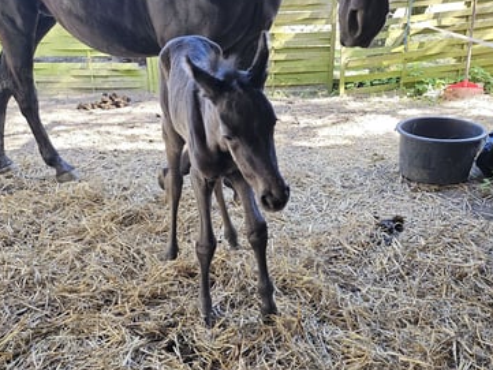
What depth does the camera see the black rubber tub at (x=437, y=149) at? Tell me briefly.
The black rubber tub at (x=437, y=149) has a depth from the camera of 11.3 feet.
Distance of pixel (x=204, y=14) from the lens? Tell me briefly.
Pixel (x=204, y=14) has a depth from the camera of 7.7 feet.
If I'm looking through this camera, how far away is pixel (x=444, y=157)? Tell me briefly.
Measured from the camera, pixel (x=444, y=157) is 11.3 feet away.
